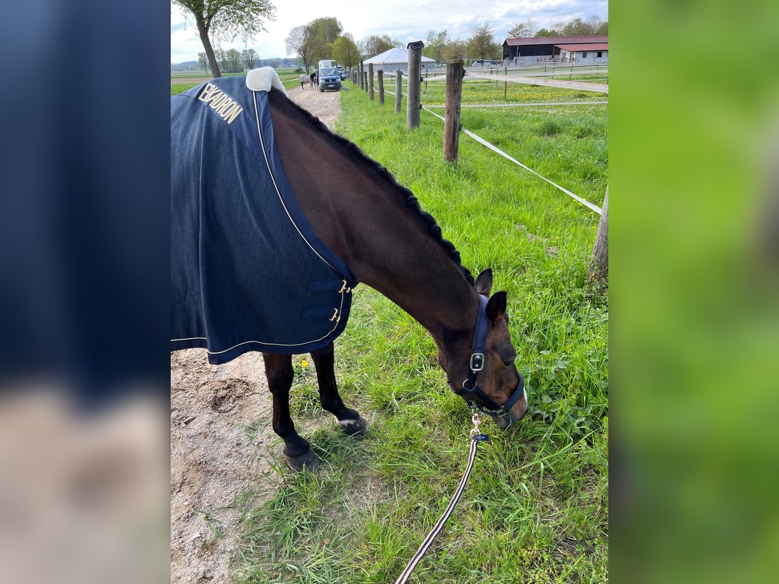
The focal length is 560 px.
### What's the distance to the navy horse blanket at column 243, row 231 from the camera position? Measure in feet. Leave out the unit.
5.5

